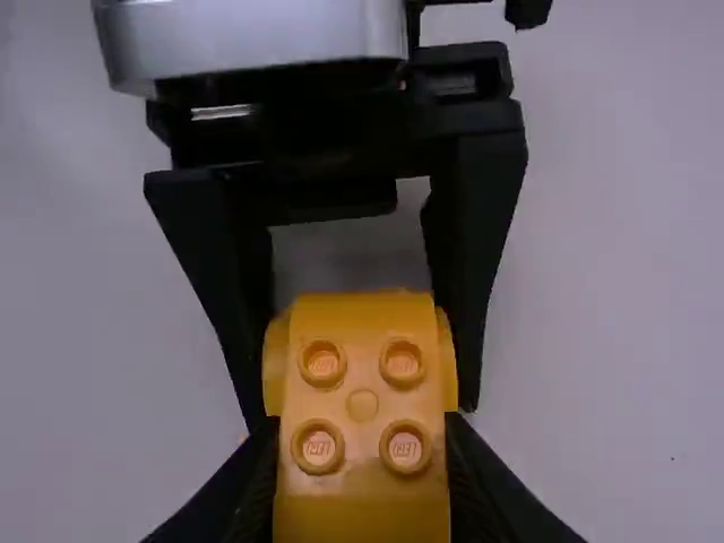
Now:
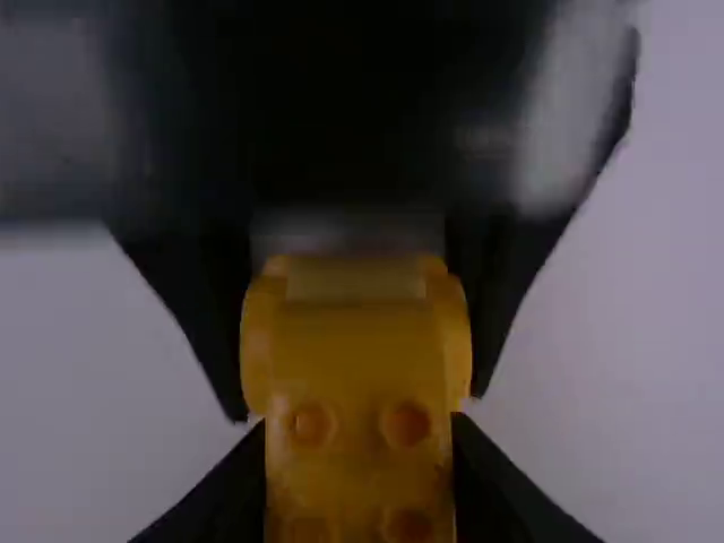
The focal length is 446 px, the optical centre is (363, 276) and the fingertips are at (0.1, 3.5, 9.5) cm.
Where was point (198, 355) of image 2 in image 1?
[227, 363]
